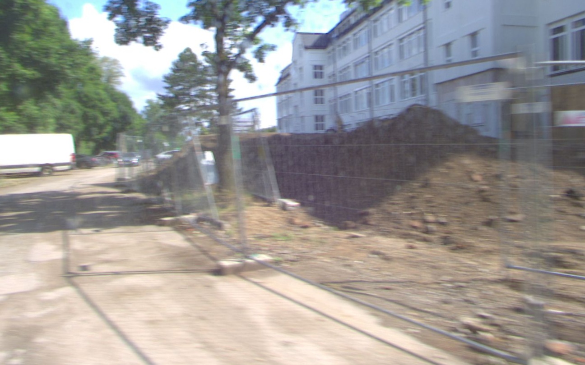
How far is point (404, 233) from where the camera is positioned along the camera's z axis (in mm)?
6859

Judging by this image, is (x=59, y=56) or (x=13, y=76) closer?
(x=59, y=56)

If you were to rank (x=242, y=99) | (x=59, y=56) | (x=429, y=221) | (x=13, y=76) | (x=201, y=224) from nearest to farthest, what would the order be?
1. (x=242, y=99)
2. (x=429, y=221)
3. (x=201, y=224)
4. (x=59, y=56)
5. (x=13, y=76)

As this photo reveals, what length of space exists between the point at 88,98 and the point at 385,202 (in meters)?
52.7

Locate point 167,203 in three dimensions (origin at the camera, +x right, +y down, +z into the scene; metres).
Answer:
(-2.87, 0.47, 10.28)

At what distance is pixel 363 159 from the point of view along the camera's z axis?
948 centimetres

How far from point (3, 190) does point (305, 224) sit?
14116mm

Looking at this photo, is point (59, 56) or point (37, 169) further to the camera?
point (37, 169)

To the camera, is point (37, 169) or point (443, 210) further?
point (37, 169)

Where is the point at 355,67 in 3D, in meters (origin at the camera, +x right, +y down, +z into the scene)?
(8.78, -15.24, 60.18)

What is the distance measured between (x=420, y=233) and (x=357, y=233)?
98 cm

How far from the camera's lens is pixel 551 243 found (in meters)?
6.35

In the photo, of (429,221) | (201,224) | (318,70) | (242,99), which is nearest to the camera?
(242,99)

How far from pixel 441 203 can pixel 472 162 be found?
157cm

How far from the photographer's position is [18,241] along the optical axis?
7460mm

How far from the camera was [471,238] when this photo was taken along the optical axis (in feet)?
21.7

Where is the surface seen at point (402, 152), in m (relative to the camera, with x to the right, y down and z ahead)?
(2.26, -0.60, 9.02)

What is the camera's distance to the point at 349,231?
7585 mm

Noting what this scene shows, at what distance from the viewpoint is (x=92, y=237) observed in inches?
304

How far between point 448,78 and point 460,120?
3360 millimetres

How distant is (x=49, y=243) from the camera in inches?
289

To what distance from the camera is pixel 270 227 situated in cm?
825

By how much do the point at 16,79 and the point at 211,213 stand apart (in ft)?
48.0
